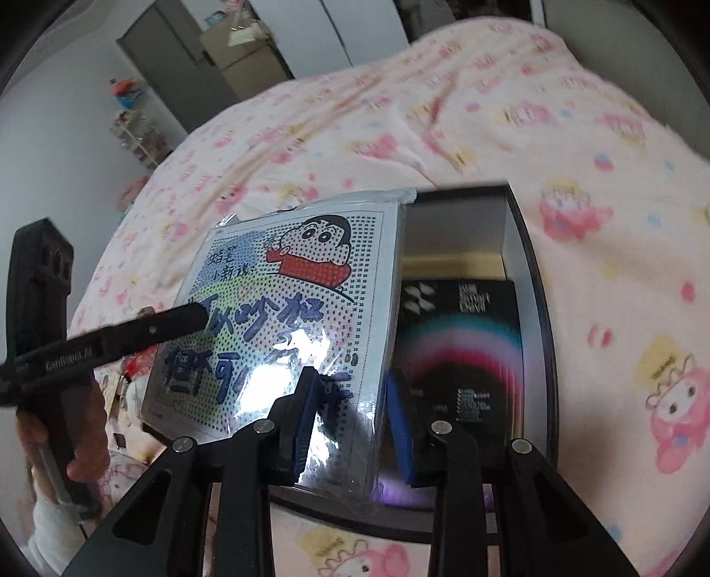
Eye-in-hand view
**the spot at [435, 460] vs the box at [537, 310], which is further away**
the box at [537, 310]

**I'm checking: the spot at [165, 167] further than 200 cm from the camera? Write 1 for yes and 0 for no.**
0

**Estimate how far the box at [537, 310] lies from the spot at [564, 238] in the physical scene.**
about 13.8 cm

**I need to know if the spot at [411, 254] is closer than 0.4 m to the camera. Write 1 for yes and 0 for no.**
1

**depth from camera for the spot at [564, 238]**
about 20.2 cm

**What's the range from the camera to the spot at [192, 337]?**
about 16.4 cm

